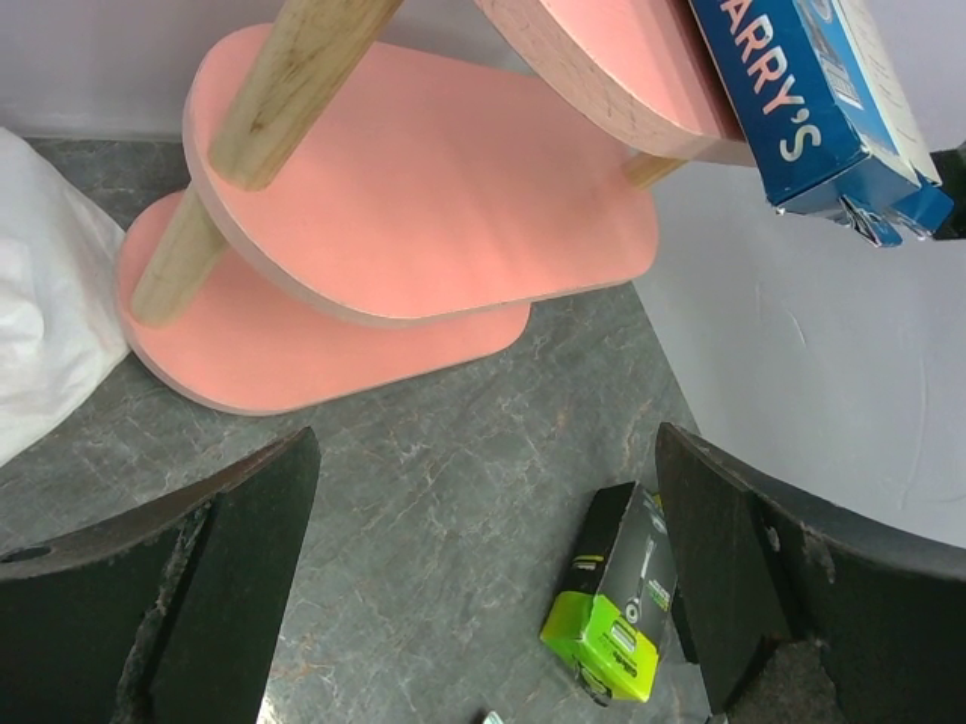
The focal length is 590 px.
Operator: In which horizontal direction in the image should the gripper be moved to increase its clearance from the lime-green-and-black box at (612, 604)?
Robot: left
Operator: Relative to the lime-green-and-black box at (612, 604), is the blue box at (817, 97) farther from or closer to the camera?
Robot: closer
Operator: As pictured, are the gripper fingers to the left or the right of the blue box at (817, 97)?
Robot: left
Operator: To place the lime-green-and-black box at (612, 604) at the blue box at (817, 97), would a person move it down or up in the picture?
Robot: up
